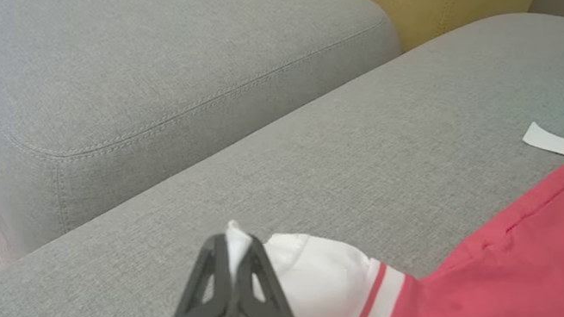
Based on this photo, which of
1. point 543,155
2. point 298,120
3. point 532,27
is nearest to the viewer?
point 543,155

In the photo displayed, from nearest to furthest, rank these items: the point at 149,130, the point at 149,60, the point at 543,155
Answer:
the point at 543,155 < the point at 149,130 < the point at 149,60

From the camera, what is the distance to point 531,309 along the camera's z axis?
8.08 inches

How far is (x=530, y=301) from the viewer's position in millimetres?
208

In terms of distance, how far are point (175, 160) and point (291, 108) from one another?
0.163 metres

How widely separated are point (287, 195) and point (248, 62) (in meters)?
0.255

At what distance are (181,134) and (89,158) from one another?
0.094m

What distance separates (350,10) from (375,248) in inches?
17.98

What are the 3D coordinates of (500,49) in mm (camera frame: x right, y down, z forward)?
(226, -111, 481)

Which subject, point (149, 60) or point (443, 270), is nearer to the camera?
point (443, 270)

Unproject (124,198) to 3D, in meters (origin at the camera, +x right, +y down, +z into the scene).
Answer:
(-0.153, 0.038, 0.396)

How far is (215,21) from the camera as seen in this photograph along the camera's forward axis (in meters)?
0.529

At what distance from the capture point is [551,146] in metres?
0.325

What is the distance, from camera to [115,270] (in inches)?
9.10

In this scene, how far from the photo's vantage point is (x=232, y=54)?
19.45 inches

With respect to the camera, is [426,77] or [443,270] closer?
[443,270]

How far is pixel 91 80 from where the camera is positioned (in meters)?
0.429

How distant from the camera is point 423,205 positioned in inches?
10.68

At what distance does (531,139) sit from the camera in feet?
1.082

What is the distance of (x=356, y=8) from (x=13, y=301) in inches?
22.24

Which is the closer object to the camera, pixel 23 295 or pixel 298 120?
pixel 23 295

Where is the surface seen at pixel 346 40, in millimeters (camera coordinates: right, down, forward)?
(81, -150, 580)
